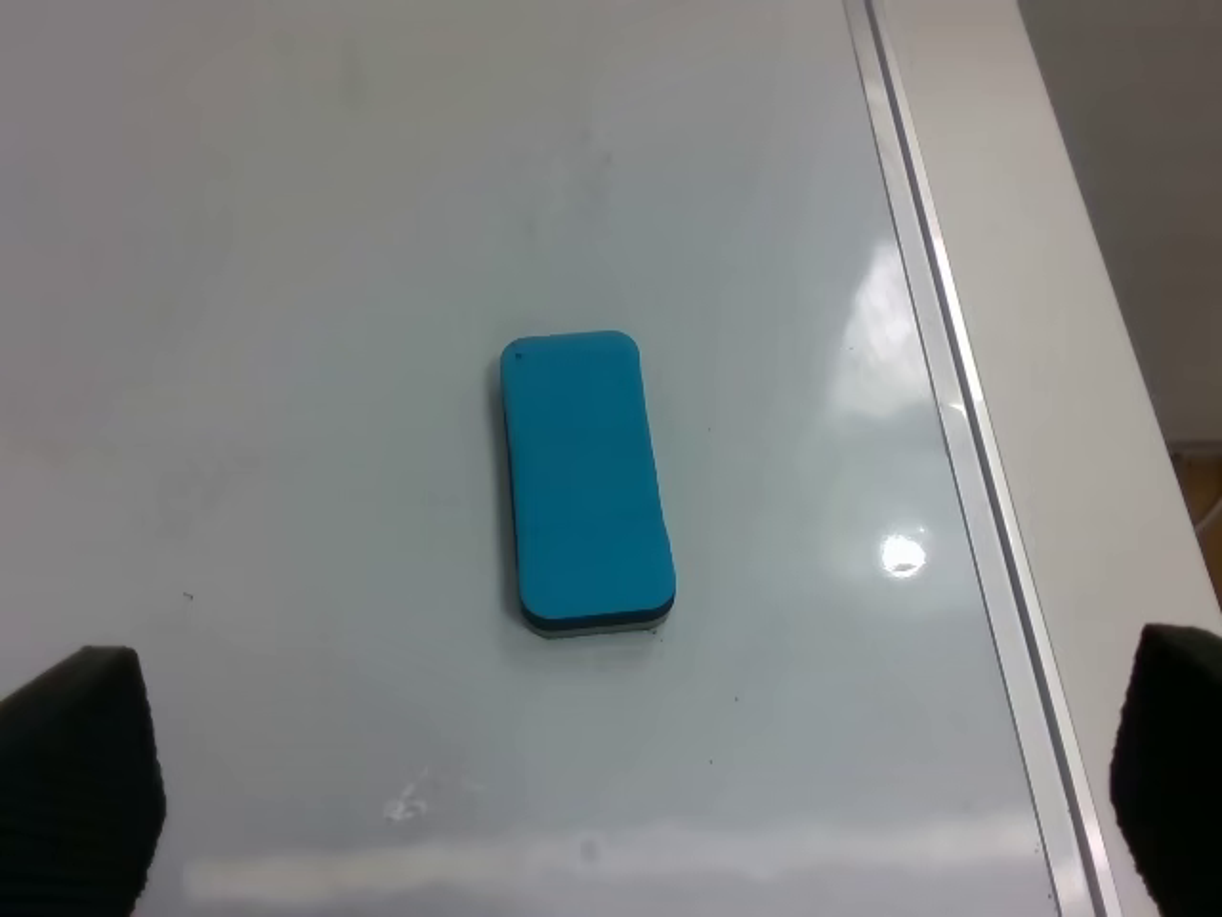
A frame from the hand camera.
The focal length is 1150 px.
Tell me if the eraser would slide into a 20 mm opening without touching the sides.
no

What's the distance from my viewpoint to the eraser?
roughly 429 mm

